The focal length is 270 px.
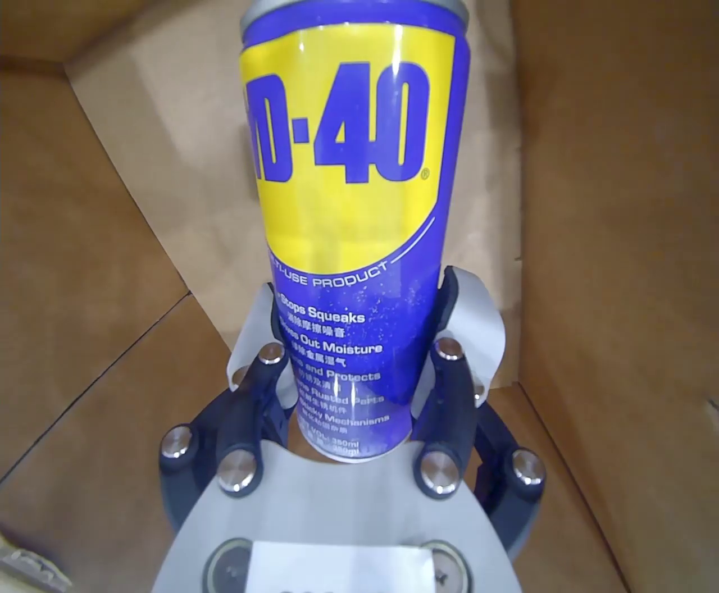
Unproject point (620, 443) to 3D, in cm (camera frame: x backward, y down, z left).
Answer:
(-10.1, 6.6, -11.3)

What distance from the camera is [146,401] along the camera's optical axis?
137 mm

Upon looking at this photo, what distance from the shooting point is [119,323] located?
0.438 feet

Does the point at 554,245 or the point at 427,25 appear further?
the point at 554,245

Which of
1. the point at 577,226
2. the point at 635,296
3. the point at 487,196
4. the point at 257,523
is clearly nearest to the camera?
the point at 257,523

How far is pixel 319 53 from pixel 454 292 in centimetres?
7.8

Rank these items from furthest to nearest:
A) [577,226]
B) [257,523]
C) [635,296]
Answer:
[577,226], [635,296], [257,523]

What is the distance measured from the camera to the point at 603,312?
0.324 ft

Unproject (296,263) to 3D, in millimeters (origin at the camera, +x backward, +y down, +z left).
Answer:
(-77, -7, 16)

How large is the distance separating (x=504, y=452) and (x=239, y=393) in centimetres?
7.5

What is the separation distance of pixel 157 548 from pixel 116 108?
22.6 centimetres

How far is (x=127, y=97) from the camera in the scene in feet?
0.42

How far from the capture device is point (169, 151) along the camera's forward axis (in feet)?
0.47

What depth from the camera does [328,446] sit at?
0.365 feet

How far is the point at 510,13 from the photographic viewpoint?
102 millimetres

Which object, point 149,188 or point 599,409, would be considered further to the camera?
point 149,188

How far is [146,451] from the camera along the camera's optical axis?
13.0cm

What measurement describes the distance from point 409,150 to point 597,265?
9.0 centimetres

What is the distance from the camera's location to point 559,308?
130mm

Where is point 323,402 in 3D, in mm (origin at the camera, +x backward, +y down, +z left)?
(-100, 44, 11)

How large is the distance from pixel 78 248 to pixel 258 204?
88mm

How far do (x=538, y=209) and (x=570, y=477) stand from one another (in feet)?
0.52

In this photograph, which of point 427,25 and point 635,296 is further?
point 635,296
